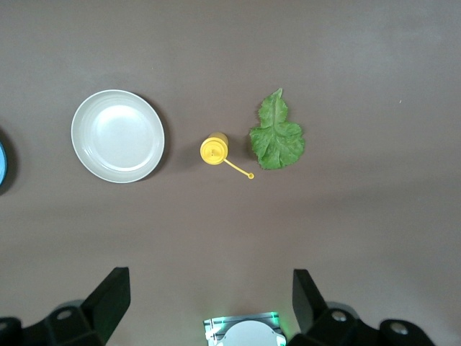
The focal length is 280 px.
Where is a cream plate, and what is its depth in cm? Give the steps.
Position in the image: (117, 130)
Edges: (71, 136), (163, 136)
Size in the image = 163 − 71 = 92 px
Actual size ≈ 19.6 cm
Depth = focal length × actual size ÷ size in the image = 280 × 19.6 ÷ 92 = 59.7 cm
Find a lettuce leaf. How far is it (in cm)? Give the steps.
Position in the image: (277, 140)
Edges: (261, 106), (289, 164)
Size in the image = √((289 − 261)² + (164 − 106)²) = 64 px
Actual size ≈ 14.1 cm
Depth = focal length × actual size ÷ size in the image = 280 × 14.1 ÷ 64 = 61.7 cm
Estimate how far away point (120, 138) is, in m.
0.609
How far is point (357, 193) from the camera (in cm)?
64.8
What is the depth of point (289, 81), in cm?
59.0
